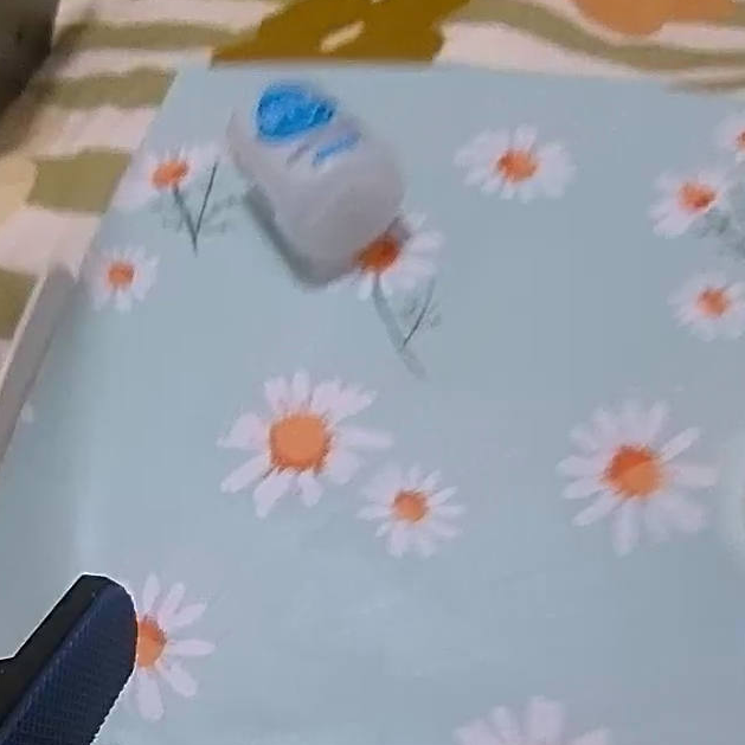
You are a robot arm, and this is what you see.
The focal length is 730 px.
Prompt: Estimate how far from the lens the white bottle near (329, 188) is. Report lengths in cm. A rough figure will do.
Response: Looks like 30 cm.

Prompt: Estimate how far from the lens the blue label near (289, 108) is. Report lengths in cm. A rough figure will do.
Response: Looks like 31 cm.

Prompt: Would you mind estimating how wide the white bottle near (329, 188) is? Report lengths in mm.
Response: Around 59 mm, I'd say.

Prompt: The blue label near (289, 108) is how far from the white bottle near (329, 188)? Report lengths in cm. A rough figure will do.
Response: Close to 5 cm.

